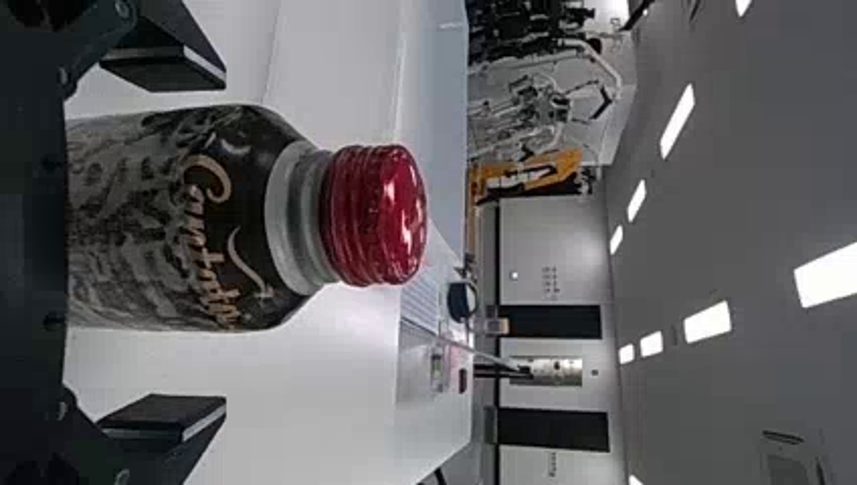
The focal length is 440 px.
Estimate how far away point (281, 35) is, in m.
0.293
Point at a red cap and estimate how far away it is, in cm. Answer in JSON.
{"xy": [372, 221], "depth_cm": 10.4}
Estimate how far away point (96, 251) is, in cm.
10.2
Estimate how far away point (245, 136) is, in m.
0.108
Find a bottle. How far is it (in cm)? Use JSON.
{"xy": [227, 217], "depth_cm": 10.1}
